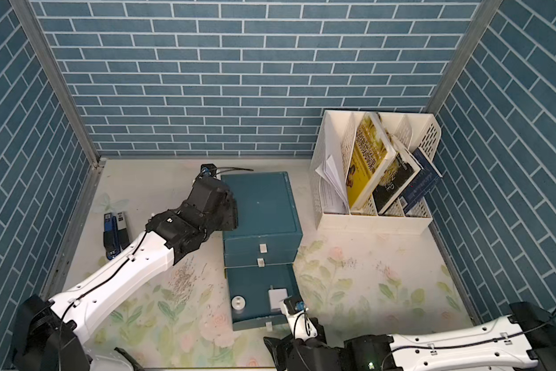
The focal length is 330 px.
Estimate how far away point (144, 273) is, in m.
0.502
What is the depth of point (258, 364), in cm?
79.0
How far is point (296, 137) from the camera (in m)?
1.209
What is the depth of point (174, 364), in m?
0.791
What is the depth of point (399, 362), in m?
0.507
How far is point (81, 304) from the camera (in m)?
0.434
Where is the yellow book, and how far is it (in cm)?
(374, 150), 93.4 cm
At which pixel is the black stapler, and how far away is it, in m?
(121, 216), 1.027 m
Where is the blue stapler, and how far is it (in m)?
(111, 223), 1.020 m
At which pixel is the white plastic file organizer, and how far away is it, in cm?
(371, 171), 94.4 cm
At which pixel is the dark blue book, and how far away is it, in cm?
(428, 174), 97.5 cm
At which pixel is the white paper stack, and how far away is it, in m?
(326, 168), 0.854 m
